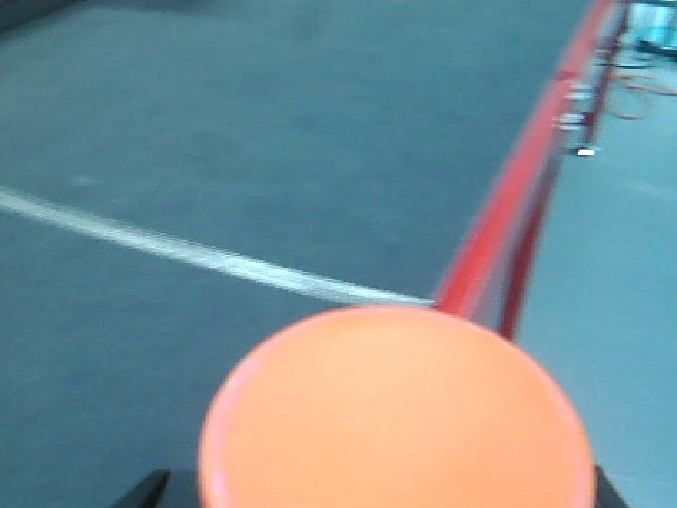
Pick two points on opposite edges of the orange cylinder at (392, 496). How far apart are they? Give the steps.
Physical size ≈ 4.7 cm
Edge pixels: (201, 496), (594, 496)
Size in the image = 594 - 201 = 393 px
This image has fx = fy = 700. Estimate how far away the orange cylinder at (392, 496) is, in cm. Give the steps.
Distance from the camera = focal length * physical size / size in the image = 700 * 4.7 / 393 = 8.4 cm
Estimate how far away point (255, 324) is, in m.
0.648
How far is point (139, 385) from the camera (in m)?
0.582
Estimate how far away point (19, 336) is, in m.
0.632
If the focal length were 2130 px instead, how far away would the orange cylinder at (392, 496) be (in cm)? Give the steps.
Distance from the camera = focal length * physical size / size in the image = 2130 * 4.7 / 393 = 25.5 cm
